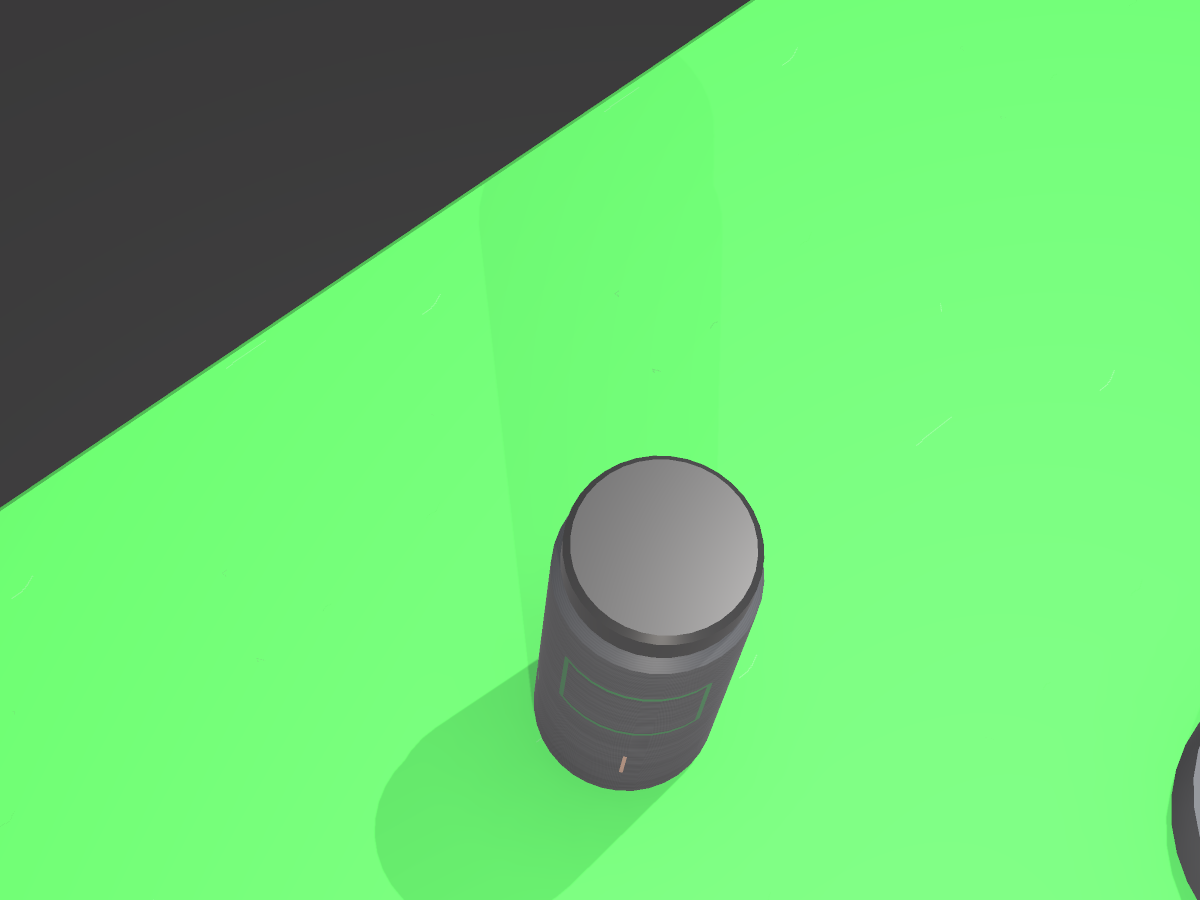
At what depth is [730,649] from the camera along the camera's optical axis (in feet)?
2.010

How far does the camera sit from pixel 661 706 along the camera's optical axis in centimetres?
63.7

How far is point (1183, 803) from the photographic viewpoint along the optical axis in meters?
0.726

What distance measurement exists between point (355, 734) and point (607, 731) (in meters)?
0.106

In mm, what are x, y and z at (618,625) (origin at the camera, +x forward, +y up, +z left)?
(592, -47, -5)

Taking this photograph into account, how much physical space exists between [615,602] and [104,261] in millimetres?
1315

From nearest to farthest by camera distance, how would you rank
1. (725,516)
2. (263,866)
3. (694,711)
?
(725,516), (694,711), (263,866)

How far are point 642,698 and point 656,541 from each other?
2.09 inches

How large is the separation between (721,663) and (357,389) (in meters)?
0.215

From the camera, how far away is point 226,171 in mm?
1869

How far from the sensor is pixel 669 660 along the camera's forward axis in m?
0.607

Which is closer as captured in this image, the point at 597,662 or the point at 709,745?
the point at 597,662

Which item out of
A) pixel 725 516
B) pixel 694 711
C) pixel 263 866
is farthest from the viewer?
pixel 263 866

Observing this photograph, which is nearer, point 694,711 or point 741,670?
point 694,711

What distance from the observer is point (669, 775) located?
718 mm

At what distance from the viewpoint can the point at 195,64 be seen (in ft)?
6.261

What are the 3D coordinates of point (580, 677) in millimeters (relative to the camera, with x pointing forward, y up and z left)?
(636, -65, 6)

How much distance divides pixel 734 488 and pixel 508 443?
179 millimetres

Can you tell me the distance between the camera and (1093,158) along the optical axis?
838mm

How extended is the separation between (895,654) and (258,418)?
0.770ft

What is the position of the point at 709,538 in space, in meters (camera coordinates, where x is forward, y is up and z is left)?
(0.603, -0.024, -0.030)

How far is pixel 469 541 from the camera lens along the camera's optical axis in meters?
0.760
